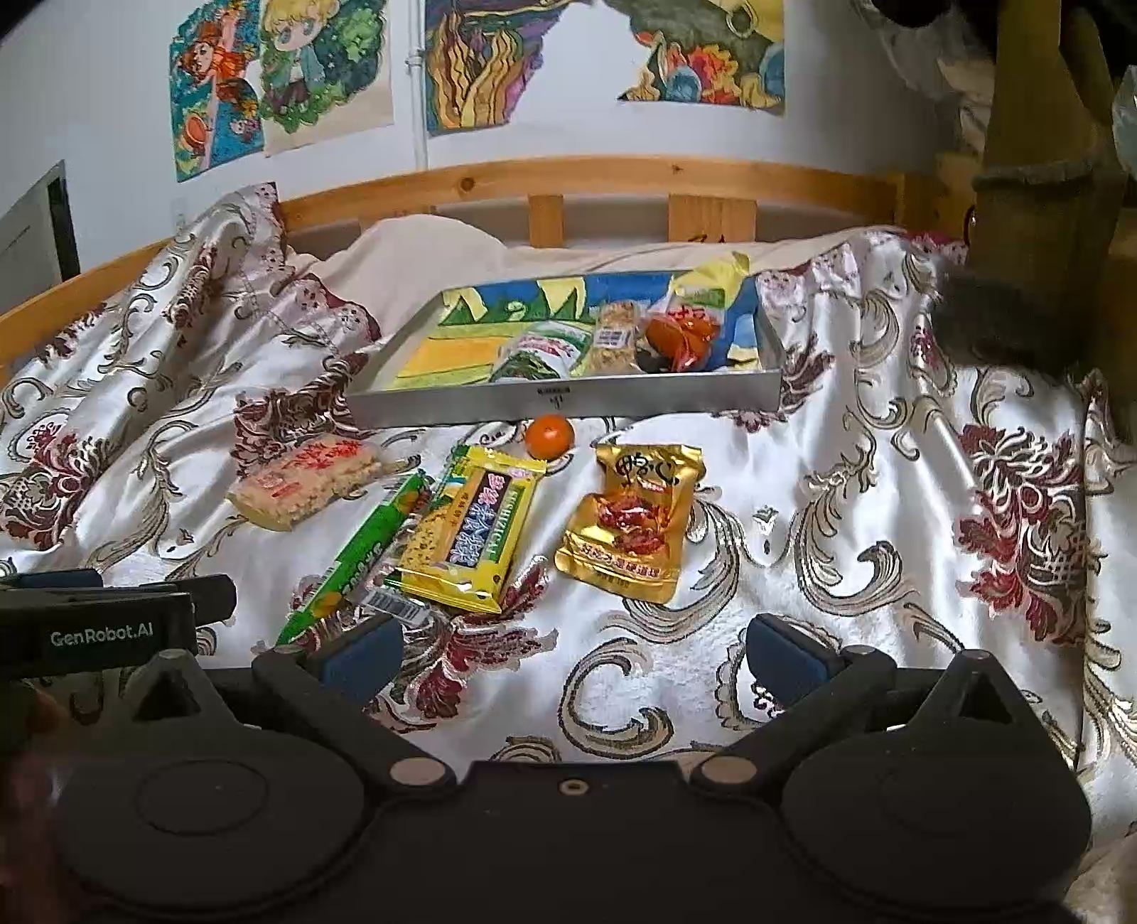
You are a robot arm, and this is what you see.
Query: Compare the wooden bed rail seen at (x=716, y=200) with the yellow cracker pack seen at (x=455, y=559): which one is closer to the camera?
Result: yellow cracker pack
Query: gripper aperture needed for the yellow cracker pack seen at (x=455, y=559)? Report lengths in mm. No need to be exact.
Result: 51
